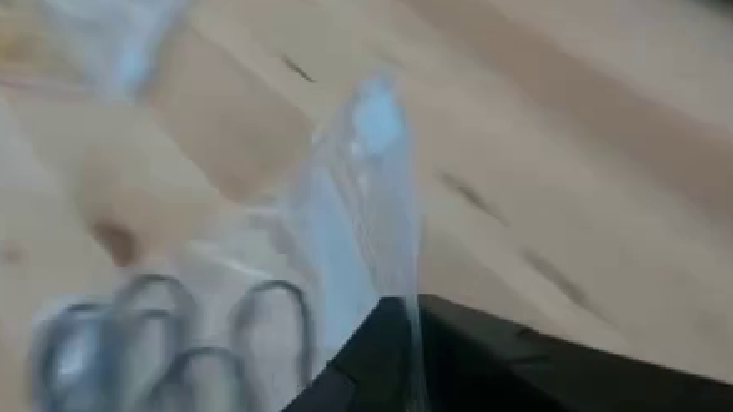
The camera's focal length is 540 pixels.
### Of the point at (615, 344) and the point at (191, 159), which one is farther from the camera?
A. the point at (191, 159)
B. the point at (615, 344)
A

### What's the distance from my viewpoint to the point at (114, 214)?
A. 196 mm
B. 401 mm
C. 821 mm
A

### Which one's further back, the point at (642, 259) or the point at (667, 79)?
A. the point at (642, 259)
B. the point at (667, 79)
B

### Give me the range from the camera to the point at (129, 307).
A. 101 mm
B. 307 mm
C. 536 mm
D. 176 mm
D

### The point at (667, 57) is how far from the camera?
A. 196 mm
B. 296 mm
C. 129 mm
A

